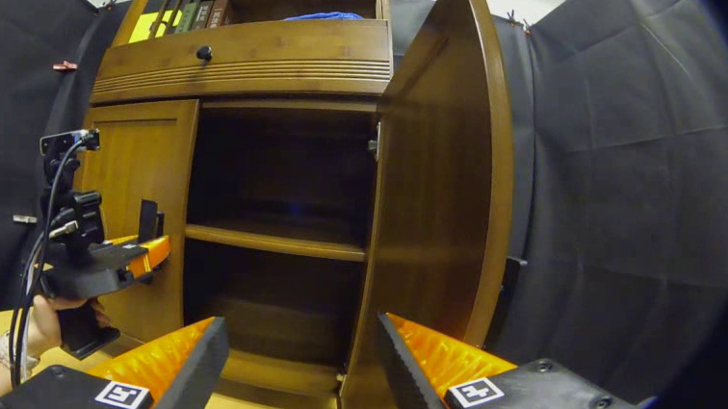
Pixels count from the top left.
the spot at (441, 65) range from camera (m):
0.178
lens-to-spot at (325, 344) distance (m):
0.597
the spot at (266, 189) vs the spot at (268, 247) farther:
spot at (266, 189)
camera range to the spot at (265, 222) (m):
0.545
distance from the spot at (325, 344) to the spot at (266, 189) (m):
0.414
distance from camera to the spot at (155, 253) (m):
0.337
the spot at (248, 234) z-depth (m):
0.426
